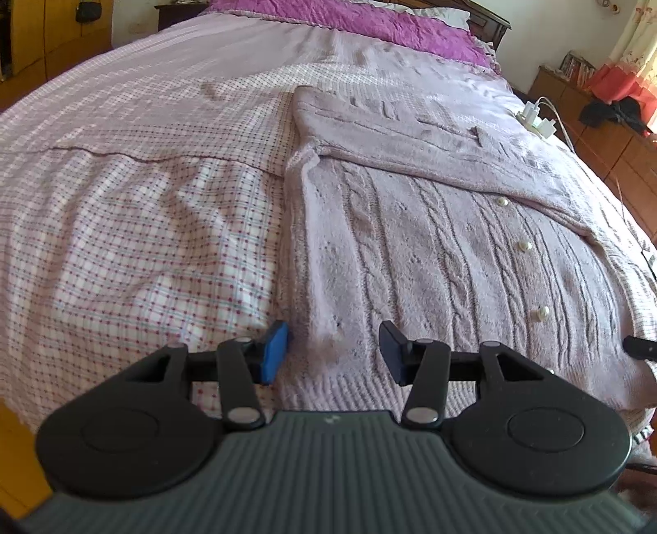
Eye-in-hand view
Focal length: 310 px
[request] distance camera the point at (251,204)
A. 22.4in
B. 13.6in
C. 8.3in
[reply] C.
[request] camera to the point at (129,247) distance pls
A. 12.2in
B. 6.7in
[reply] B.
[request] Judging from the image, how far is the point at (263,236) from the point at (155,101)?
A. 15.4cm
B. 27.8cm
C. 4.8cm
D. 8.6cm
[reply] B.
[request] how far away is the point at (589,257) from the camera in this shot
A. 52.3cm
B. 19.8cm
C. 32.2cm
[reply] C.
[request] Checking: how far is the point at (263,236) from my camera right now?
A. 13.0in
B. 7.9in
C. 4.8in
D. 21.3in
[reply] B.
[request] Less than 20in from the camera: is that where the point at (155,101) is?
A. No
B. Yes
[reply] B.
